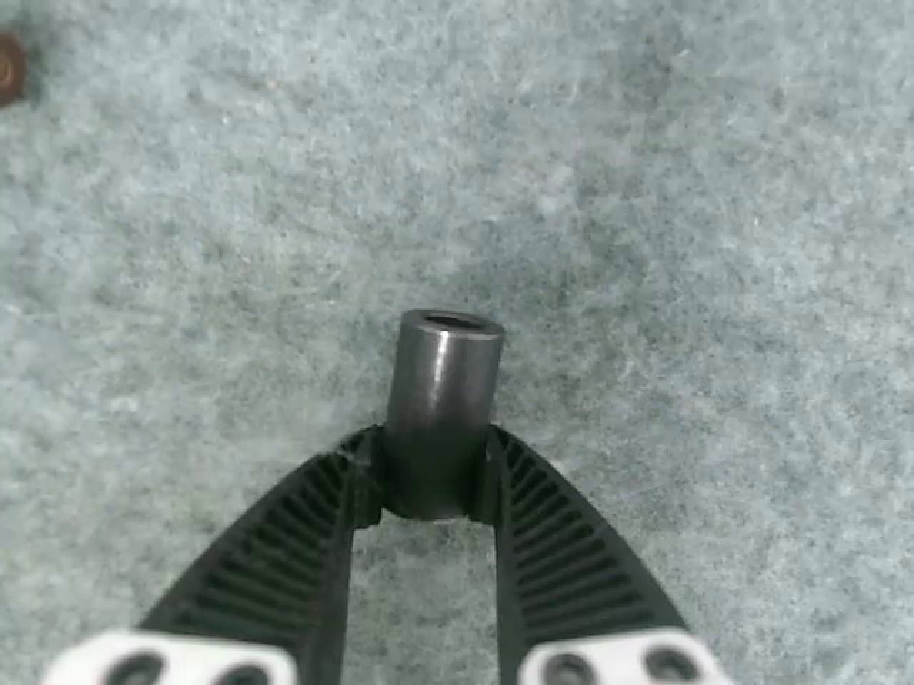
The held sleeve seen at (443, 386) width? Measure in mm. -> 20 mm
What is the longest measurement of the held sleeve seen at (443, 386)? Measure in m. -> 0.040 m
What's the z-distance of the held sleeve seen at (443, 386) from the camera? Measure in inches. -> 4.5 in
